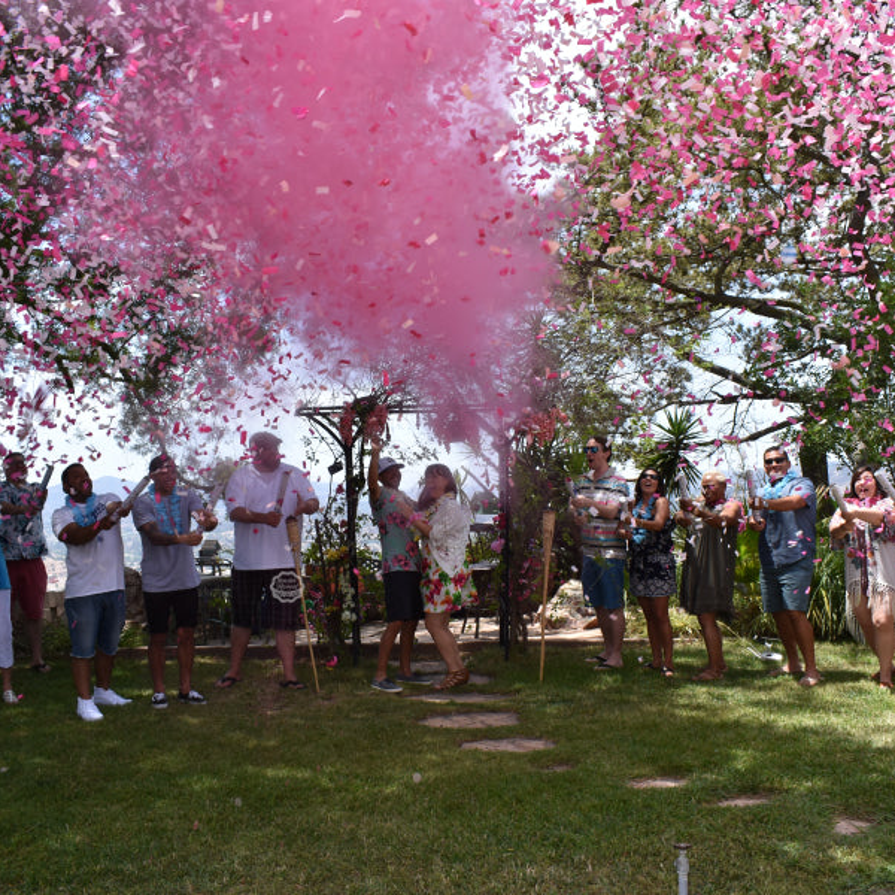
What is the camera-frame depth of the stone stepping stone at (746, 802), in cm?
351.4
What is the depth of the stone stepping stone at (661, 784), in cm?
378.1
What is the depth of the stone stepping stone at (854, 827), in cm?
323.6
